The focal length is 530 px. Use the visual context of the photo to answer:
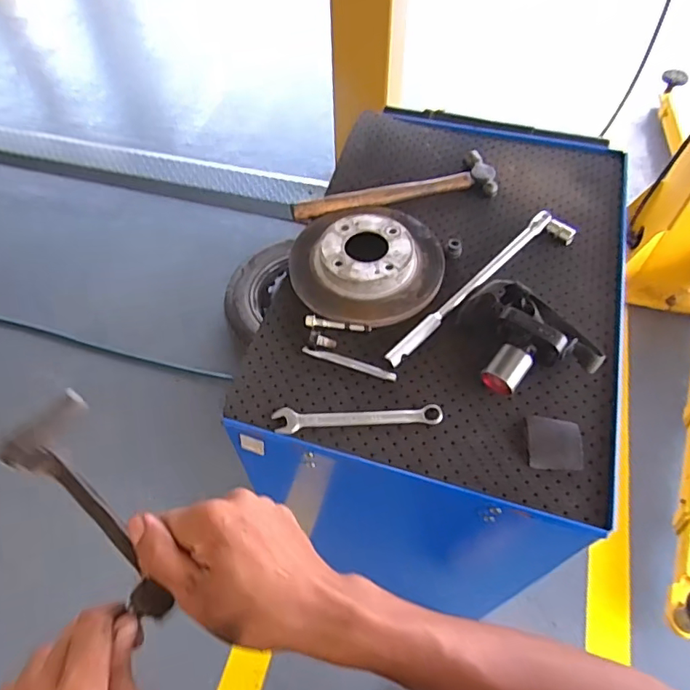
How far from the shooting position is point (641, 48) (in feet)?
5.142

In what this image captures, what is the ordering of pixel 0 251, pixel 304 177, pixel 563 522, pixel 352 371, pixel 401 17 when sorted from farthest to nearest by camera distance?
pixel 304 177, pixel 0 251, pixel 401 17, pixel 352 371, pixel 563 522

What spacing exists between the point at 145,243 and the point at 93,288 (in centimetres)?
29.6

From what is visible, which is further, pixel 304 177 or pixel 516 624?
pixel 304 177

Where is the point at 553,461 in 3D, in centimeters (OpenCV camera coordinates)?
(24.4, 13.6, 62.6)

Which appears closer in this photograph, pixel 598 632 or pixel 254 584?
pixel 254 584

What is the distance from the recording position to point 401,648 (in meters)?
0.312

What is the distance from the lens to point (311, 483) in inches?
61.44

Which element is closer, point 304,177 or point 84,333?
point 84,333

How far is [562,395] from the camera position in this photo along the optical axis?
2.229 ft

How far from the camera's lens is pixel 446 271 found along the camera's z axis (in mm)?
782

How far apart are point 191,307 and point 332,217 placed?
142.7 cm

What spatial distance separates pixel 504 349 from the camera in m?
0.667

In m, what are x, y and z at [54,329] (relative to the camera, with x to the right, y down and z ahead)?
(-1.240, -0.065, 2.221)

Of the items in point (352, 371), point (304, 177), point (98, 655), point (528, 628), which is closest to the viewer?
point (98, 655)

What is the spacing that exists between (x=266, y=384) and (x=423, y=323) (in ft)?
0.751

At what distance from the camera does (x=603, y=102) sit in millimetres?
1745

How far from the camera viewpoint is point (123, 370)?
188.4cm

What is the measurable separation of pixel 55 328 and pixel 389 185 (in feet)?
6.191

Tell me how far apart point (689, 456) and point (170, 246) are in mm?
2011

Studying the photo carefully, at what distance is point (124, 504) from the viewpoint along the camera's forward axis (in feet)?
6.456

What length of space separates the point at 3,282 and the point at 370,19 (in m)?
1.763

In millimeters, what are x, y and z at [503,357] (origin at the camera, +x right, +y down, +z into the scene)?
(196, 15, 662)
